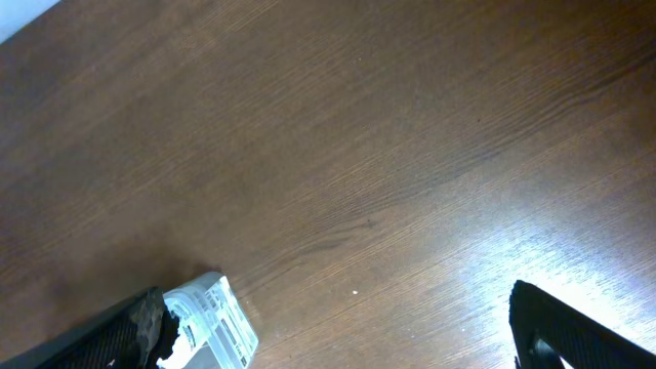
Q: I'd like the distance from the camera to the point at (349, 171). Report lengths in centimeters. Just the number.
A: 38.7
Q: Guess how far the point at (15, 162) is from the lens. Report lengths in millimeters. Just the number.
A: 422
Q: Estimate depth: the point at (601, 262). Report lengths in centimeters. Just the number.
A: 37.0
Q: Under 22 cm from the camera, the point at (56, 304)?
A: No
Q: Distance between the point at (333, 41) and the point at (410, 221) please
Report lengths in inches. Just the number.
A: 8.9
